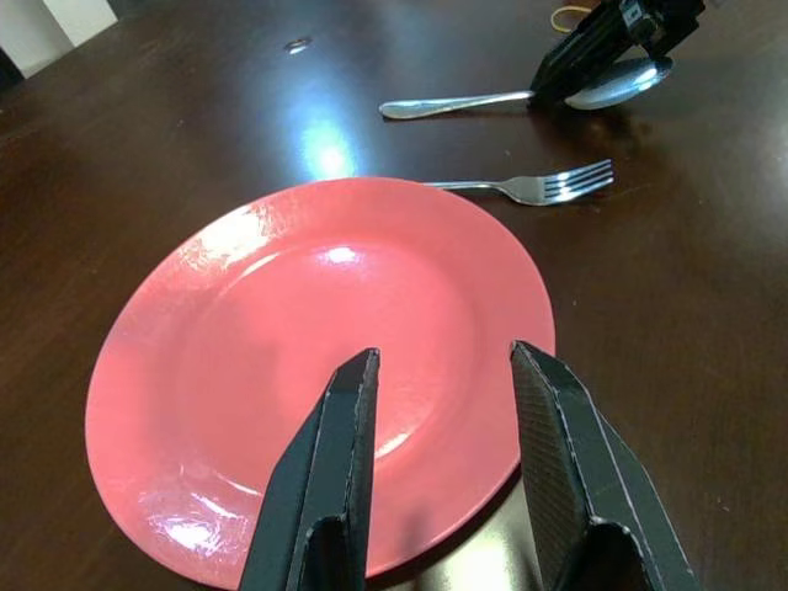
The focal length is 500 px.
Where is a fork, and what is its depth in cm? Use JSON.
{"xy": [559, 187], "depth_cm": 28.3}
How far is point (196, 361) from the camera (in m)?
0.25
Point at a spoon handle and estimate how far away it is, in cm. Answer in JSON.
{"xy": [398, 110], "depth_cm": 36.6}
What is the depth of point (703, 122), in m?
0.30
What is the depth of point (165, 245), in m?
0.32
